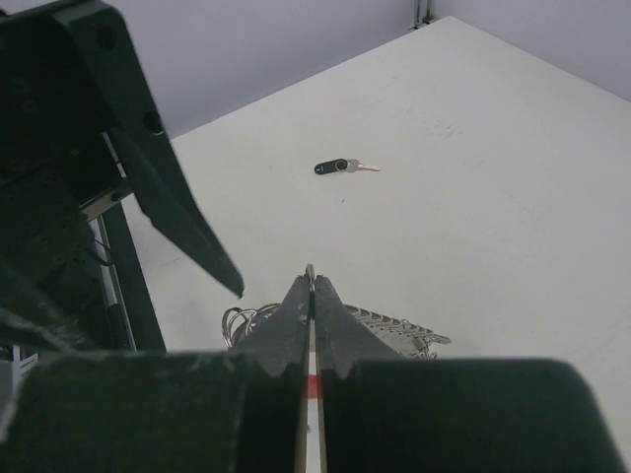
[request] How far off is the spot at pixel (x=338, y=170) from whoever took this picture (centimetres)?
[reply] 55
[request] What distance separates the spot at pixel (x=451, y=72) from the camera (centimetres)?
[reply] 64
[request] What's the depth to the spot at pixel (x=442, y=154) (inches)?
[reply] 21
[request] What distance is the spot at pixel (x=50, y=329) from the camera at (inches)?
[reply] 5
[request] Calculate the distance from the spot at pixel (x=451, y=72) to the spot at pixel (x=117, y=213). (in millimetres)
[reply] 577
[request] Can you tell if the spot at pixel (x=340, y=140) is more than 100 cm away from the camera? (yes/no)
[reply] No.
